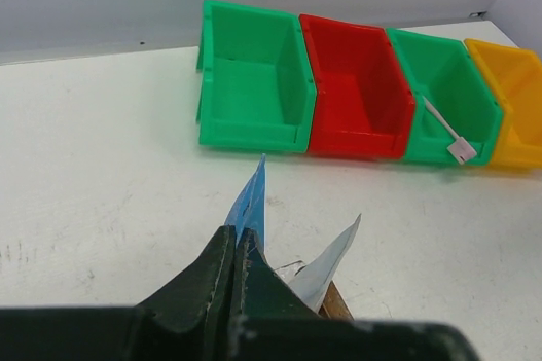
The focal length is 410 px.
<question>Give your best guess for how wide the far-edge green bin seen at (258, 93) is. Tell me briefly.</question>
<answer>Around 11.9 centimetres, I'd say.</answer>
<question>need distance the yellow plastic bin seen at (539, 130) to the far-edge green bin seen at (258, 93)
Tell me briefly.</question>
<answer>Around 39.6 centimetres, point to point.</answer>
